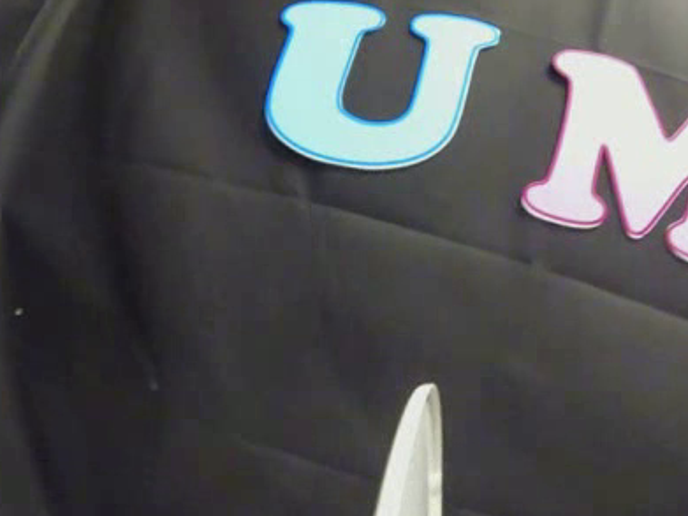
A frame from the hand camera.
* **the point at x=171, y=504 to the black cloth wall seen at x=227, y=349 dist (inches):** 12.3
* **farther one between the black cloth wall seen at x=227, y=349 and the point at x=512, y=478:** black cloth wall seen at x=227, y=349
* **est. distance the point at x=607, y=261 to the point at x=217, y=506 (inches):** 27.9
